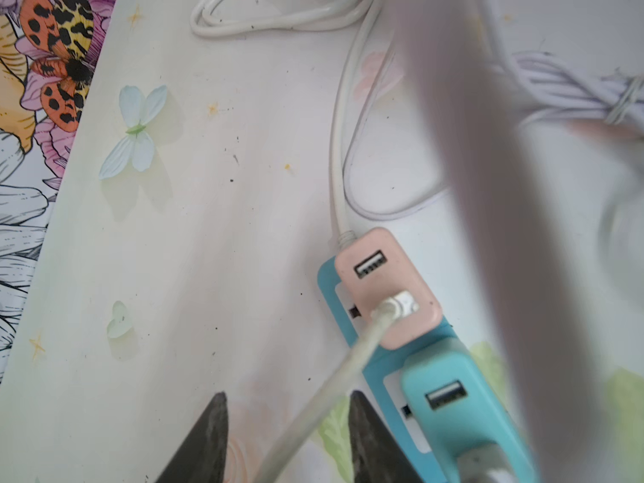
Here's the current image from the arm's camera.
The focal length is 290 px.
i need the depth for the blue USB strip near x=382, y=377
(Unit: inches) Around 5.8in
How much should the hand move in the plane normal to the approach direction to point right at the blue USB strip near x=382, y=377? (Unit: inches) 1.8in to the right and 1.3in down
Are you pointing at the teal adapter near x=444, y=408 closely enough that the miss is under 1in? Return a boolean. False
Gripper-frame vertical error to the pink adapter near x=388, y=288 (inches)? 1.0in up
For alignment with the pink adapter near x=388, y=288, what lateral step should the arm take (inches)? 1.5in to the right
